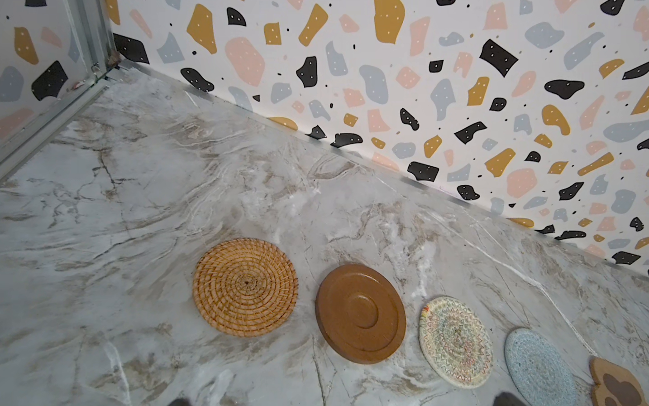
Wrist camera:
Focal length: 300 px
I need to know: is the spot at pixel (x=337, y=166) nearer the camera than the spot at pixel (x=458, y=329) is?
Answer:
no
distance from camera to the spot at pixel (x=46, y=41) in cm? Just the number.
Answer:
42.1
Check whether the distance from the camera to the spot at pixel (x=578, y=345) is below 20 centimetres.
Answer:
no
